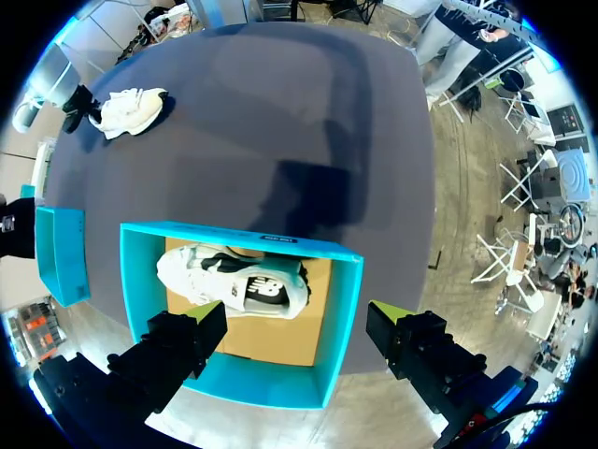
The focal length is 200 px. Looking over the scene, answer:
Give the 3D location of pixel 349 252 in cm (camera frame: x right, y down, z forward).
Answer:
(7.2, 3.2, 26.4)

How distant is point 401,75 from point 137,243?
2.424 feet

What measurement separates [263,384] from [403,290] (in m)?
0.36

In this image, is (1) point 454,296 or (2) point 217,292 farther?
(1) point 454,296

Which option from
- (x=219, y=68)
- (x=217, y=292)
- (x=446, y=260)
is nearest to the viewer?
(x=217, y=292)

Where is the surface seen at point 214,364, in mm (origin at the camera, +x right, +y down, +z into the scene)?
(-181, 295, 329)

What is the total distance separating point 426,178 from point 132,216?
71.2 cm

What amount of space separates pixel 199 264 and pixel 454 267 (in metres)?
1.75

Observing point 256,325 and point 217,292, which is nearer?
point 217,292

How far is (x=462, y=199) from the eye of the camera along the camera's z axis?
120.4 cm

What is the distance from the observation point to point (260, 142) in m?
0.36

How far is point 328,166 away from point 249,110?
0.688ft

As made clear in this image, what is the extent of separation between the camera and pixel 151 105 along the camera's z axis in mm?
291

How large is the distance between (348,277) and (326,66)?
0.47 meters

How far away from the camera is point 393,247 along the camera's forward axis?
0.38m

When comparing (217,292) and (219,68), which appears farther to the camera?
(219,68)

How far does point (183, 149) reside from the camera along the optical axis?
35.9 centimetres

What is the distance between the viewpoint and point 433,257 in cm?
121.3

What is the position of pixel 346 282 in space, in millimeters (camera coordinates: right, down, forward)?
(71, 79, 277)

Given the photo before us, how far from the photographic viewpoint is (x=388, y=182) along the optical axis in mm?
376

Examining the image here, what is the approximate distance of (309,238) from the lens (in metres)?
0.37

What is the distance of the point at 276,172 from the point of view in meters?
0.37

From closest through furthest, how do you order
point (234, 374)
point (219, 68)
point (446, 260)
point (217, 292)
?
point (217, 292), point (234, 374), point (219, 68), point (446, 260)
